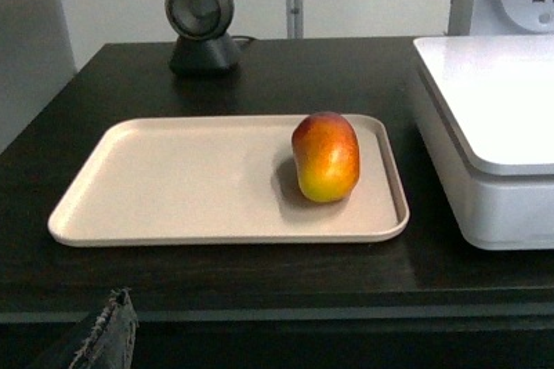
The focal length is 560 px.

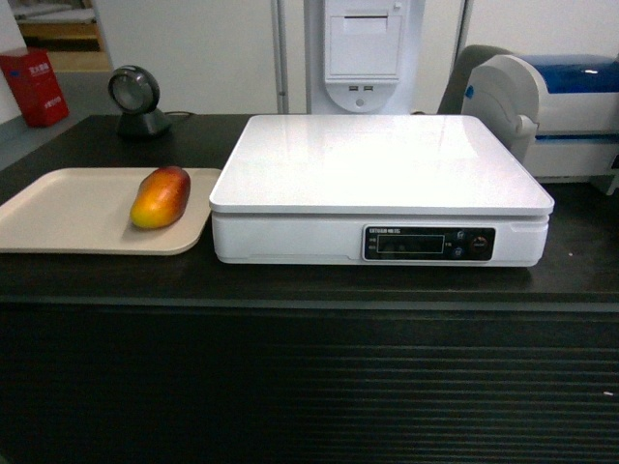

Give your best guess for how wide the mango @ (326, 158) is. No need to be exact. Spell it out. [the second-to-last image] Two inches.
